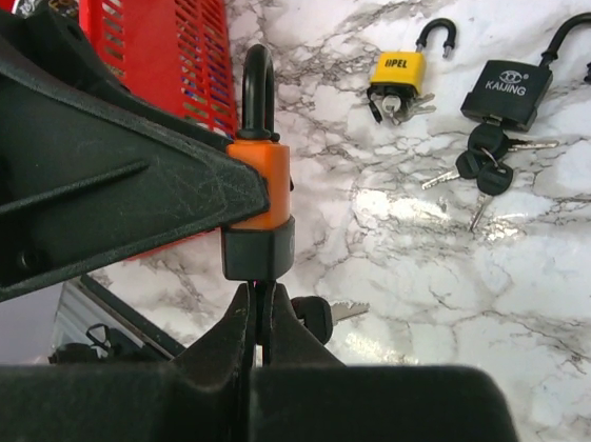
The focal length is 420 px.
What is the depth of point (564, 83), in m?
0.337
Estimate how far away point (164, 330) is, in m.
0.613
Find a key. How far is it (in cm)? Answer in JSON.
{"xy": [495, 178], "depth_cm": 35.3}
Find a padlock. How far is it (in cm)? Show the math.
Pixel: (397, 78)
Endpoints: (388, 52), (423, 77)
Size in pixels = √((423 − 388)² + (77 − 52)²) = 43 px
Physical size ≈ 4.3 cm
Depth = focal length × physical size ÷ size in pixels = 420 × 4.3 ÷ 43 = 42.0 cm
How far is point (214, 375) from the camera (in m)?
0.072
